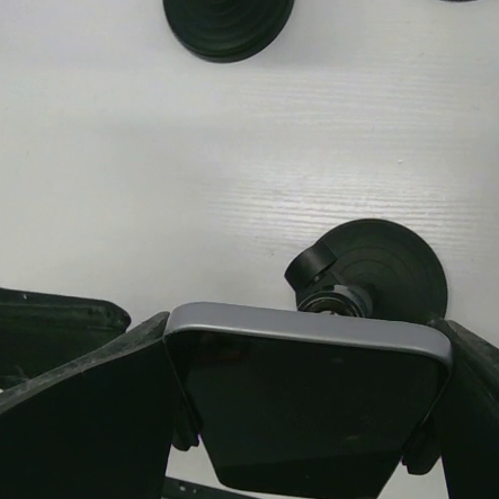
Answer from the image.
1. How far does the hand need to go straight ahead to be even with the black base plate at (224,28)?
roughly 12.3 inches
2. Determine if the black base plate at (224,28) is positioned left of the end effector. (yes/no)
yes
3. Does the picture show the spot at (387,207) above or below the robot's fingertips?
above
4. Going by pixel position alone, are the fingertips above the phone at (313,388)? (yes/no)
yes
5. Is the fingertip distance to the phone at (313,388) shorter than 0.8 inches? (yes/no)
no
